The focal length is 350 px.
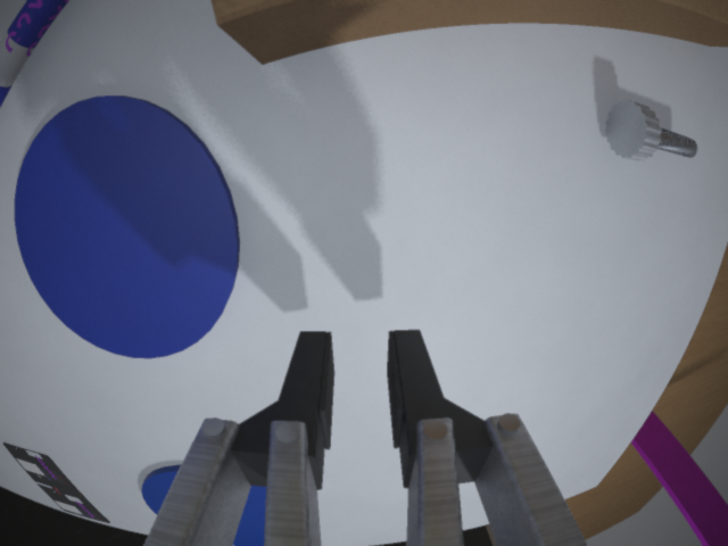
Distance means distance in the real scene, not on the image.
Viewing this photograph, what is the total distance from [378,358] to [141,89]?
11.1 centimetres

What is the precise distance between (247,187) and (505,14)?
3.14 inches

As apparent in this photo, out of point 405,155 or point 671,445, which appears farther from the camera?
point 671,445

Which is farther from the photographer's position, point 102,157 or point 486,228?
point 486,228

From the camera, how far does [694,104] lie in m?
0.088

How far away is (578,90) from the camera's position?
85 mm

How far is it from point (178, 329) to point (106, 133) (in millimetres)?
63

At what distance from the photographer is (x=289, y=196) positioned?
0.090 m

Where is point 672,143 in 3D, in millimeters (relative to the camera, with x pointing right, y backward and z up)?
(106, -81, 44)

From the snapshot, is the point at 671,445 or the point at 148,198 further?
the point at 671,445

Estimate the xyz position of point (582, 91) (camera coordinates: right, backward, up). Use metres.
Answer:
(0.069, -0.085, 0.057)

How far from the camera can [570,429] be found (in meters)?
0.159

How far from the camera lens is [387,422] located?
132 millimetres

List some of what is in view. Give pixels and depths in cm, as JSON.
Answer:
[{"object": "bolt", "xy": [642, 133], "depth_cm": 7.5}, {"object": "coaster", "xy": [127, 226], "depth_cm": 8.3}, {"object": "card", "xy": [55, 482], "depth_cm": 14.1}]

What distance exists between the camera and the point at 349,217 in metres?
0.095

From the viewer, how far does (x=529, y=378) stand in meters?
0.133

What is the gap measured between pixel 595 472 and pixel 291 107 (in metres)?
0.305

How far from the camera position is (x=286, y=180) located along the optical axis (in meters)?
0.088
